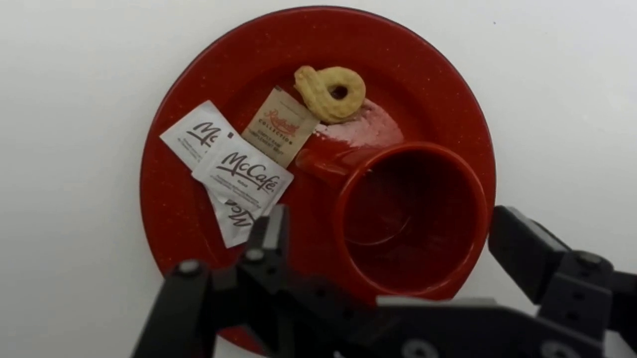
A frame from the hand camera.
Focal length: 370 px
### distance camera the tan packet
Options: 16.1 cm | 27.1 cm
27.1 cm

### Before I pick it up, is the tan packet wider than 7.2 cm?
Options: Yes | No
No

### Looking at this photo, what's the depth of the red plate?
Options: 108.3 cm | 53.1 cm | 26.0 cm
26.0 cm

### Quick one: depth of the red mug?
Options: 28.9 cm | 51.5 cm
28.9 cm

